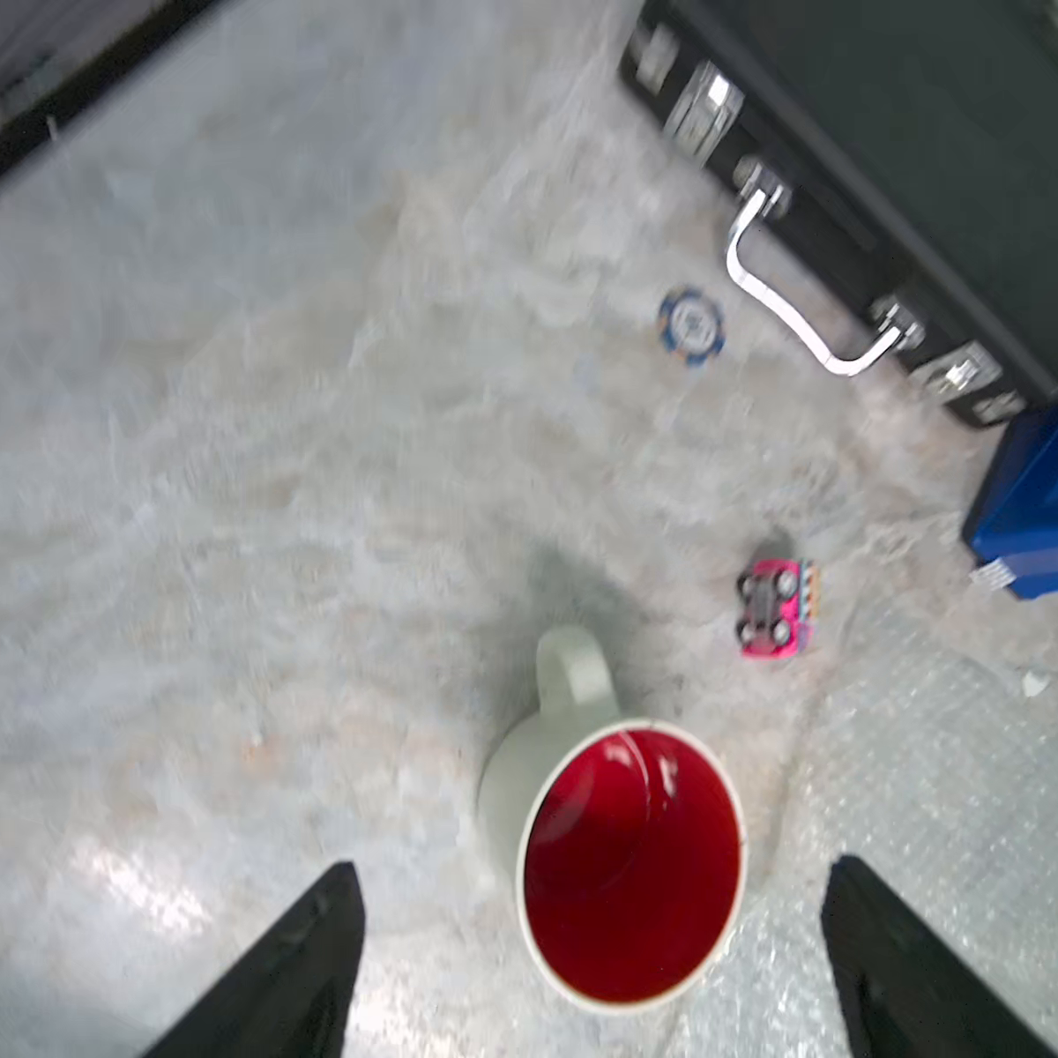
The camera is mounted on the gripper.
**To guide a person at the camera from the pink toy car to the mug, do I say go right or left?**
left

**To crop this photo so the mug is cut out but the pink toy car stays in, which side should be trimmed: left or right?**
left

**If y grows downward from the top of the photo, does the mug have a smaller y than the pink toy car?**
no

